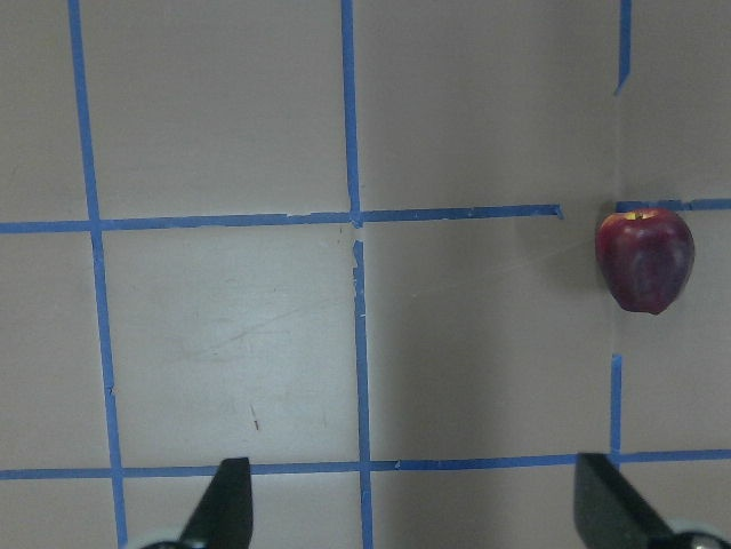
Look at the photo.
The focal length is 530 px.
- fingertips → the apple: 34.2 cm.
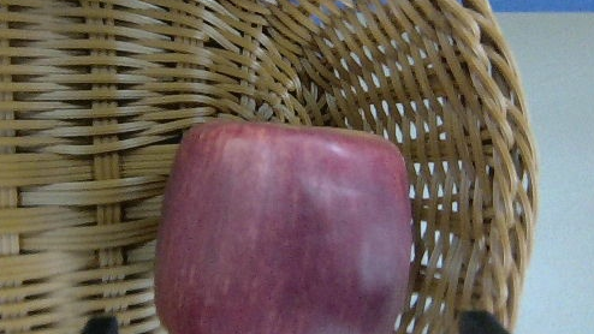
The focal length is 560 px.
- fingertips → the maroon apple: 3.4 cm.
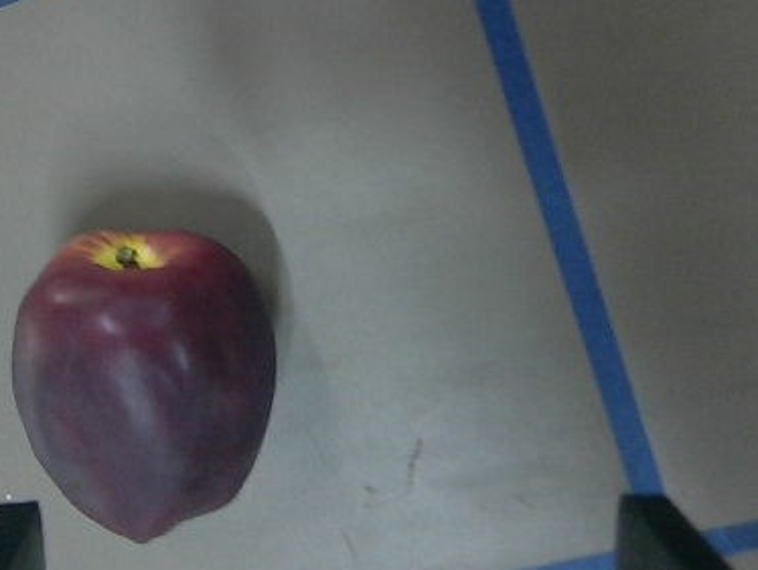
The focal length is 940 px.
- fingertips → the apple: 9.7 cm.
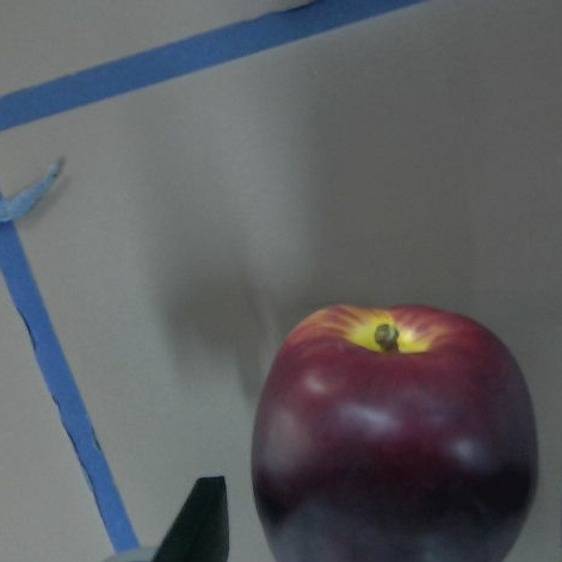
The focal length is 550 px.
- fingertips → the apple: 3.9 cm.
